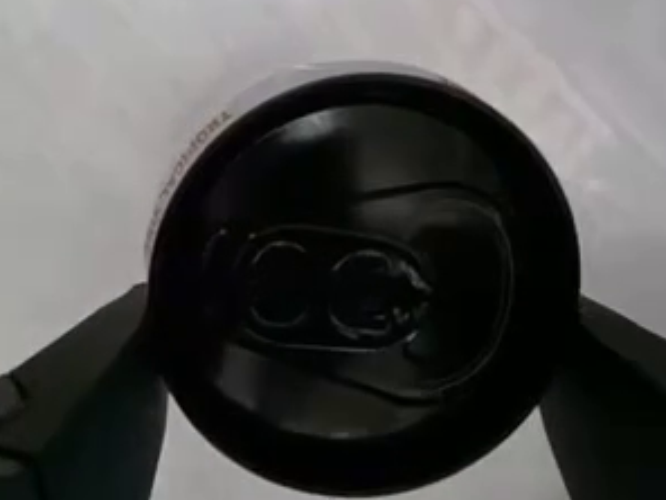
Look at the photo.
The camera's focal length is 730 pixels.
required jaw opening for the black-topped can (cm): 5.4
measured depth of the black-topped can (cm): 9.1
